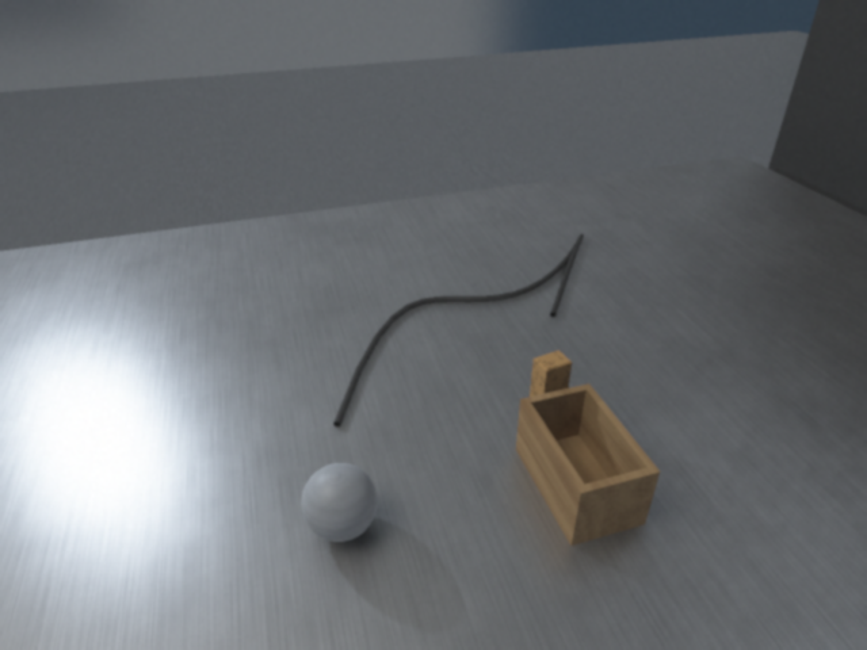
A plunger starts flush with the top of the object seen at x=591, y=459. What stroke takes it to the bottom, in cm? About 3.7 cm
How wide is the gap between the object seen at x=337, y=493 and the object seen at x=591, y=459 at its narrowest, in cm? About 9.2 cm
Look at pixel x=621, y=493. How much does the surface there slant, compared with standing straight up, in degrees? About 0 degrees
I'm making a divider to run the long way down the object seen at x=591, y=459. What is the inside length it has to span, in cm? About 6.4 cm
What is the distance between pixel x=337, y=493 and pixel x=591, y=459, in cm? About 15.4 cm
